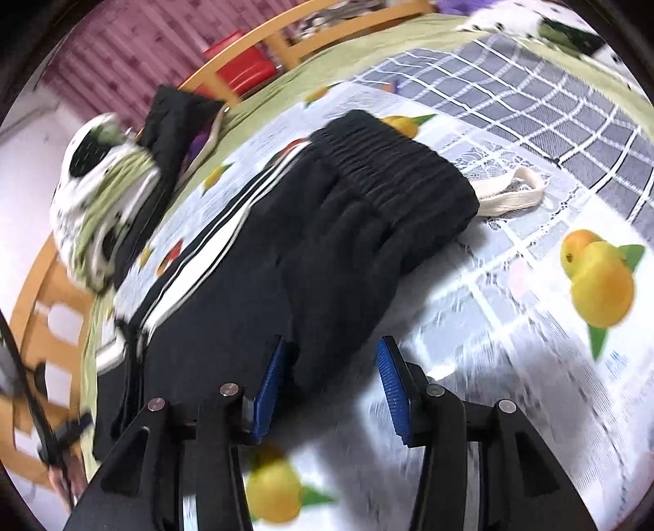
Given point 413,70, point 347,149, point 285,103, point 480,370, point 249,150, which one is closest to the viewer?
point 480,370

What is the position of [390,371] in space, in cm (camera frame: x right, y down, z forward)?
(2.4, 3.8, 9.7)

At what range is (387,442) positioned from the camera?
10.7 cm

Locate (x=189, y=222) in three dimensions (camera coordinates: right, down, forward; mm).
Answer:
(-246, -96, 377)

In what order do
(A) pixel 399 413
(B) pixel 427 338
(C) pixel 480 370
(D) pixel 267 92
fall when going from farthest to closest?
(D) pixel 267 92, (B) pixel 427 338, (C) pixel 480 370, (A) pixel 399 413

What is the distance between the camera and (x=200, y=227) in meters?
0.339

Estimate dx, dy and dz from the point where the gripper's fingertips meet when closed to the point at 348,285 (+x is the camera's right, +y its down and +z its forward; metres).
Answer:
(0.008, -0.033, 0.001)

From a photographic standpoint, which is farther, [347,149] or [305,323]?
[347,149]

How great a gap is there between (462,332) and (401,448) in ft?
0.221

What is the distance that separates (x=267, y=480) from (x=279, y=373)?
0.095 metres

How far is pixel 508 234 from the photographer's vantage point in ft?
0.410

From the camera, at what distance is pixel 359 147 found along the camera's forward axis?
16.1 centimetres

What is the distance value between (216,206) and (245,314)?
0.249m

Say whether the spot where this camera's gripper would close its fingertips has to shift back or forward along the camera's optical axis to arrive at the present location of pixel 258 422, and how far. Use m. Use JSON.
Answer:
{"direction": "back", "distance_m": 0.059}

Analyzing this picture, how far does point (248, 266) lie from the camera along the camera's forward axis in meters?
0.188

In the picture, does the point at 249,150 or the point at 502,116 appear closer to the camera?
the point at 502,116

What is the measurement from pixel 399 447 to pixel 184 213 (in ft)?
1.599

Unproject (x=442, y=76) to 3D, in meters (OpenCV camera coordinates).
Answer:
(0.142, -0.262, 0.225)

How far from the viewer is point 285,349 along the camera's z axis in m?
0.117

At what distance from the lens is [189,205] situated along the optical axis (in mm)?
418

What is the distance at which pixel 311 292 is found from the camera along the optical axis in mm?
135

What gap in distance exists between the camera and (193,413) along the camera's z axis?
69 millimetres

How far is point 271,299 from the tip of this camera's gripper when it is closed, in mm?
56

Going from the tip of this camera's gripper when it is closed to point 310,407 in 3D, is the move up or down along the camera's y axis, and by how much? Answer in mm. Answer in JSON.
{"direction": "down", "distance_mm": 41}

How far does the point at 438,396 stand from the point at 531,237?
114 mm

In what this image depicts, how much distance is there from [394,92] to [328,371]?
0.338m

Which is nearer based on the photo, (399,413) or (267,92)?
(399,413)
